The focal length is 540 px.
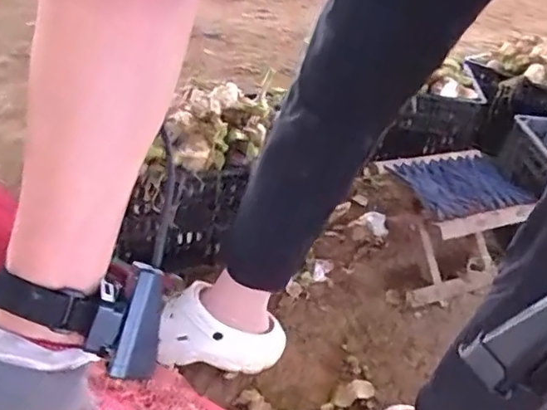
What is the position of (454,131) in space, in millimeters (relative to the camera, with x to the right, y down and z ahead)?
(450, -183, 1340)

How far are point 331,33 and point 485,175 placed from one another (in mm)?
633

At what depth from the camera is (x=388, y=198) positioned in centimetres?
133.6

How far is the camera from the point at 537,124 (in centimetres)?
125.3

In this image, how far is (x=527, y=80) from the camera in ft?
4.82

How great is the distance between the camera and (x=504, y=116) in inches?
58.25

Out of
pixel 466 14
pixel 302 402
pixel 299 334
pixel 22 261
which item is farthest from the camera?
pixel 299 334

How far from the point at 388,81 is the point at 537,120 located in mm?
824

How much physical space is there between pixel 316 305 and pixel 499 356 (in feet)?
2.15

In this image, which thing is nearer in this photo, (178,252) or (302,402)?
(302,402)

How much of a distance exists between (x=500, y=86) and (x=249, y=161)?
91.6cm

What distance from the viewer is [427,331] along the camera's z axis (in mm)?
990

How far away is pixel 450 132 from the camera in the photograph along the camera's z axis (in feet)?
4.41

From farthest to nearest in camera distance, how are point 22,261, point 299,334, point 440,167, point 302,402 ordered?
point 440,167 > point 299,334 > point 302,402 > point 22,261

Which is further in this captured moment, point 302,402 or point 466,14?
point 302,402

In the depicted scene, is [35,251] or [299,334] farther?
[299,334]

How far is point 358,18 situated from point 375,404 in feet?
1.80

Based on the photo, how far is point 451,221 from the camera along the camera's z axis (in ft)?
3.05

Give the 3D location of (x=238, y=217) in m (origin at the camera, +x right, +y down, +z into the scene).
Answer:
(-0.047, 0.016, 0.727)

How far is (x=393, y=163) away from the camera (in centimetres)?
104.0

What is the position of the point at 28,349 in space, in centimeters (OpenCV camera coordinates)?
(-14.5, 8.6, 31.3)

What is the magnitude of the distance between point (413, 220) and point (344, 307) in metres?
0.22

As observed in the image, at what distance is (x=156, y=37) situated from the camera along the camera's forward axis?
11.88 inches
